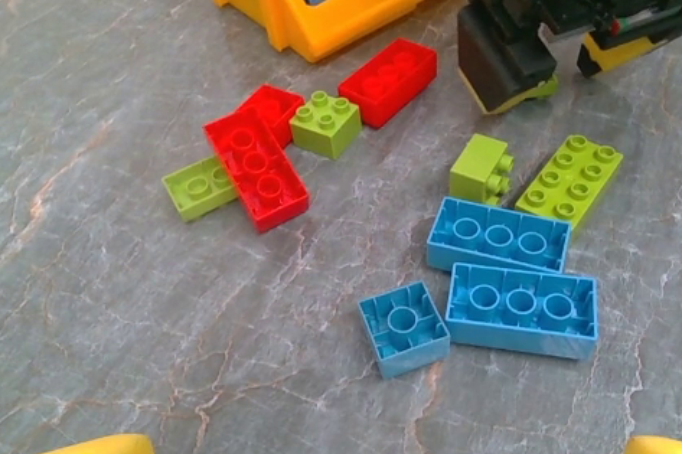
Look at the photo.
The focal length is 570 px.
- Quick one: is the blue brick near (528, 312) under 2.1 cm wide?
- nope
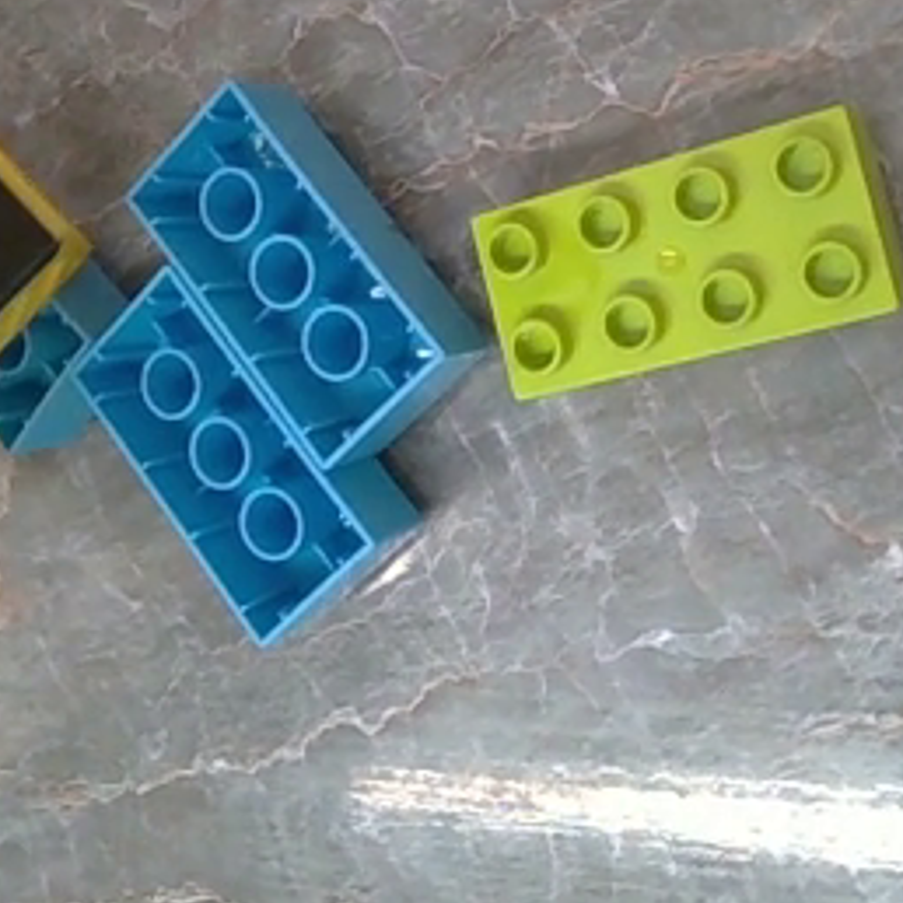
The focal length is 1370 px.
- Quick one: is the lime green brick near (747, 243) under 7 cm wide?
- yep
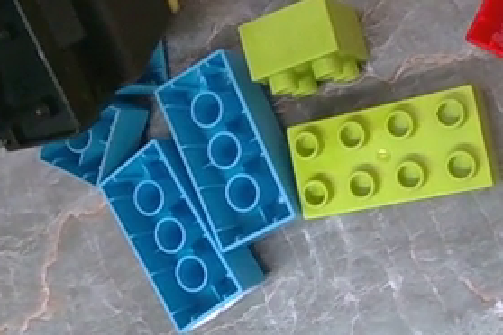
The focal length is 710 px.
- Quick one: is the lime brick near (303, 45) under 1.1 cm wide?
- nope
